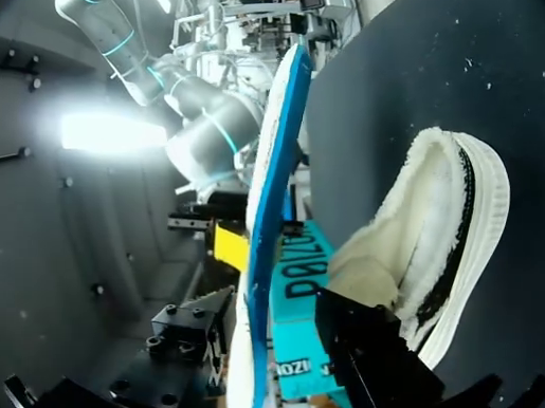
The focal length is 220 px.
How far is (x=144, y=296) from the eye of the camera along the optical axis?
3.226m

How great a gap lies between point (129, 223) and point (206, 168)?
3.468 meters

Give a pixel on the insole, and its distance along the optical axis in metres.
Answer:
(274, 185), 0.086 metres

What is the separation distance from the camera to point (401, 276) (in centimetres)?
18.9

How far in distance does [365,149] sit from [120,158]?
11.148 feet

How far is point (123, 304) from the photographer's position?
8.602ft

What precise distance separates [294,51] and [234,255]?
4.84 inches

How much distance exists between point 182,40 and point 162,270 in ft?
15.535

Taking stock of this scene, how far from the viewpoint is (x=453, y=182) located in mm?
93

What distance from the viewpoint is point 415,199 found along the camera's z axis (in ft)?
0.484

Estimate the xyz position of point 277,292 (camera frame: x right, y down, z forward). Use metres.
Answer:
(0.009, 0.151, 0.363)

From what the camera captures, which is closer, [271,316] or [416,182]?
[416,182]

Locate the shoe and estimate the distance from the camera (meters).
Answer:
(438, 238), 0.148 meters

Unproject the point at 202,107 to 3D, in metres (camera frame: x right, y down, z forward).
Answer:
(-0.128, -0.178, 0.369)

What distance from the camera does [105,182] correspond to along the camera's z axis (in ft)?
7.825

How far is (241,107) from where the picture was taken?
347mm

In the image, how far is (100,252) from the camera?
2.266 metres

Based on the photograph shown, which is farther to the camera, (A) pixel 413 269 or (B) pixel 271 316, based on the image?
(B) pixel 271 316

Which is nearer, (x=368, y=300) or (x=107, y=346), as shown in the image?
(x=368, y=300)
